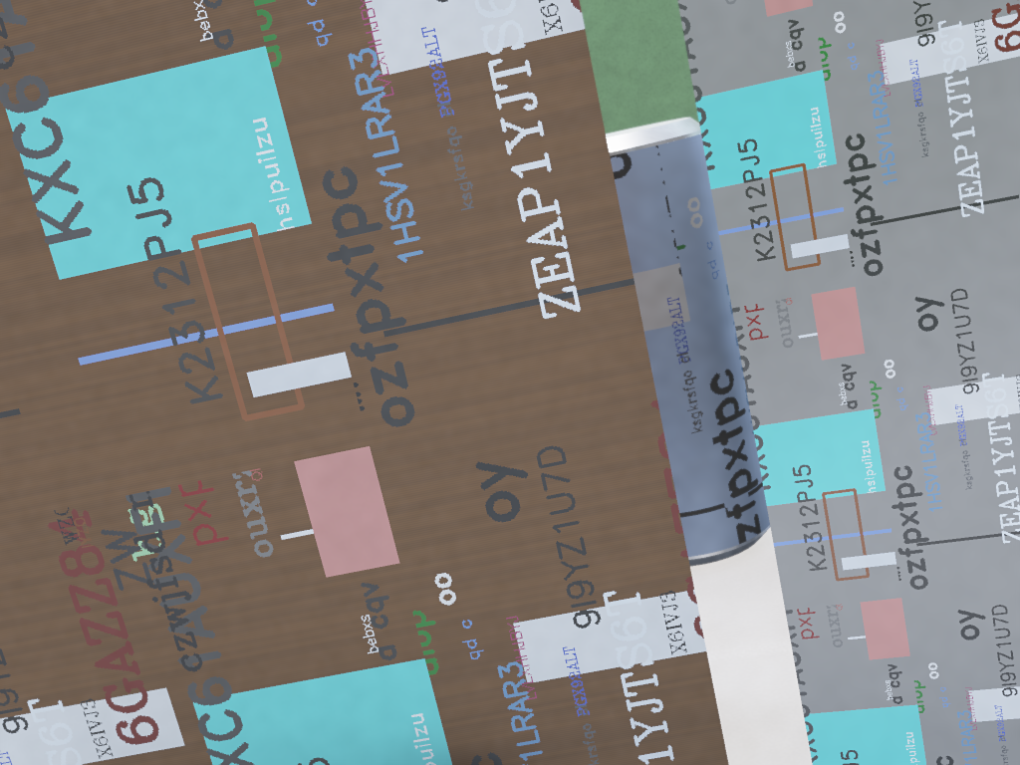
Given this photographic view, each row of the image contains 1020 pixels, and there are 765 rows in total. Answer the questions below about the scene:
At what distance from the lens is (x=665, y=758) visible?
214 mm

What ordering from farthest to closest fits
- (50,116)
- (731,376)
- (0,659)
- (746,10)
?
1. (731,376)
2. (0,659)
3. (50,116)
4. (746,10)

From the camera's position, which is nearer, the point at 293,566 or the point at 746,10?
the point at 746,10

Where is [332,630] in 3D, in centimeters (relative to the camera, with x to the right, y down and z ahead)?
(-3.4, 4.8, 21.0)

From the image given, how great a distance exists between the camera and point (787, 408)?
0.597ft

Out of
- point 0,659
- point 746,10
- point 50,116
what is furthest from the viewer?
point 0,659

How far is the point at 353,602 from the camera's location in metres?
0.209

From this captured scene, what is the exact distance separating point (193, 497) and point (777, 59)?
0.128 m

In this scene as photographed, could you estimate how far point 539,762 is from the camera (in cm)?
21.5

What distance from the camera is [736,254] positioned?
0.580ft

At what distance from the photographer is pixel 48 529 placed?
207 millimetres

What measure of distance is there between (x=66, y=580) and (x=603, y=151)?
129mm

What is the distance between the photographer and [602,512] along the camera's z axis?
202 mm

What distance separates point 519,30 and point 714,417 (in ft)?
0.565

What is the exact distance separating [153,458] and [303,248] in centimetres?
4.9

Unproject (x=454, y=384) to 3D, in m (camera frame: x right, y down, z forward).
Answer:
(-0.010, 0.000, 0.198)

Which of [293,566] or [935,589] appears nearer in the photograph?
[935,589]

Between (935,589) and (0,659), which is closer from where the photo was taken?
(935,589)

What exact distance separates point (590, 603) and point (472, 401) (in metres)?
0.045

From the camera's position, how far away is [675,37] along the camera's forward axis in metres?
3.640

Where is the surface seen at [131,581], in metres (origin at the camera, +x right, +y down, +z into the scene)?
(-0.072, 0.038, 0.209)

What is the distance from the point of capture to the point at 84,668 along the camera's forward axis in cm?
21.4

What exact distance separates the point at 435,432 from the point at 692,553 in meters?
0.159
